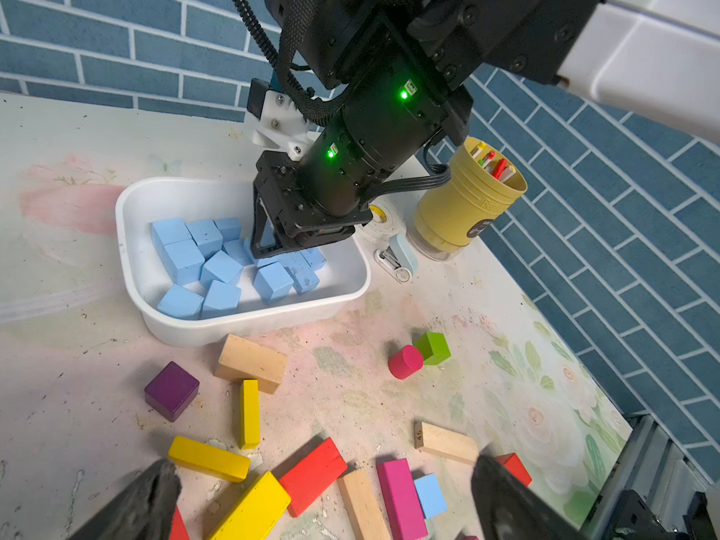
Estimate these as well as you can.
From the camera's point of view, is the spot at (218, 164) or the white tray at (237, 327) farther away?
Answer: The spot at (218, 164)
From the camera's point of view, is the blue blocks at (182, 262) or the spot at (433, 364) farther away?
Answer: The spot at (433, 364)
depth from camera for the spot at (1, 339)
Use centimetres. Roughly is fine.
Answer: 20 centimetres
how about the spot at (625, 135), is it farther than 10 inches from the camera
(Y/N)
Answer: Y
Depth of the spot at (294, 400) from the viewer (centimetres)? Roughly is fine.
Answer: 29 centimetres
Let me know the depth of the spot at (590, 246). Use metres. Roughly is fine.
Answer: 0.63 metres
